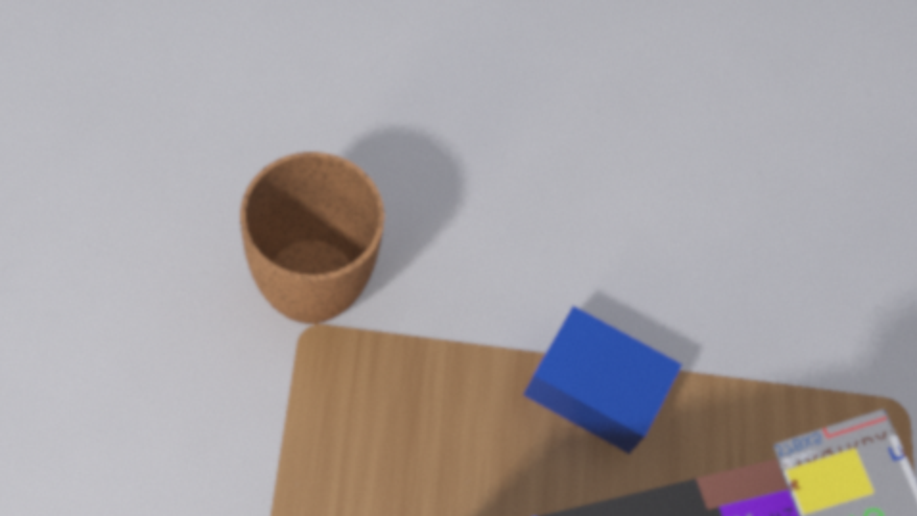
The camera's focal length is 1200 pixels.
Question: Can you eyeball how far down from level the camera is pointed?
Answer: 63°

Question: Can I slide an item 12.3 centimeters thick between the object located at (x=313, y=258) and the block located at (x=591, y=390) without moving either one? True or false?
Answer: False

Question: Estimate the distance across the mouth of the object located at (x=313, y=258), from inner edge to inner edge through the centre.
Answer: 4.2 centimeters

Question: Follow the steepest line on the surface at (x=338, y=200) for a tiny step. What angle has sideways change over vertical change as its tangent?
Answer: 5°

